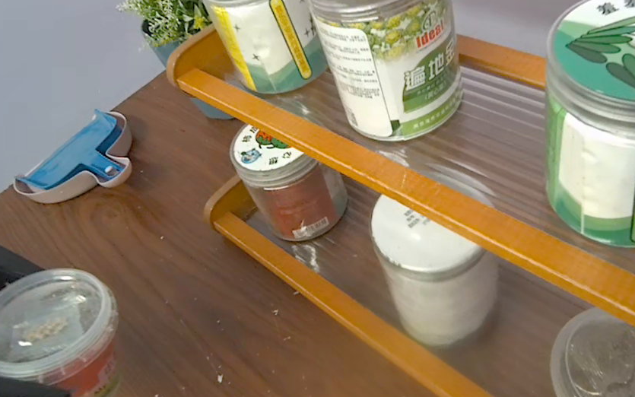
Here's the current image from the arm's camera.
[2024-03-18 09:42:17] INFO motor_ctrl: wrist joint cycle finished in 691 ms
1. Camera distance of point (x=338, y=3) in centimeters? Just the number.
26.8
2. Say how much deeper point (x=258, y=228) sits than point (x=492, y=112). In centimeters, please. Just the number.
21.7
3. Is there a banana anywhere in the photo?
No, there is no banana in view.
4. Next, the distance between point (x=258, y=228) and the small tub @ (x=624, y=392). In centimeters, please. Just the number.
36.5
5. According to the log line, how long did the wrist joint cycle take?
691 ms
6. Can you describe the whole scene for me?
A two-level rack with clear shelves and orange-brown wooden rails stands on a dark brown wooden surface, holding several round containers. To the left are a blue and pale pink dustpan-like item and a clear-lidded tub, with a leafy plant at the top. Behind the surface is a plain pale wall.
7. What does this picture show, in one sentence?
It shows a tabletop rack filled with round jars and tubs, with a few other items on the brown wooden surface around it.
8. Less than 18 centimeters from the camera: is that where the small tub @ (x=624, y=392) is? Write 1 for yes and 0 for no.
0
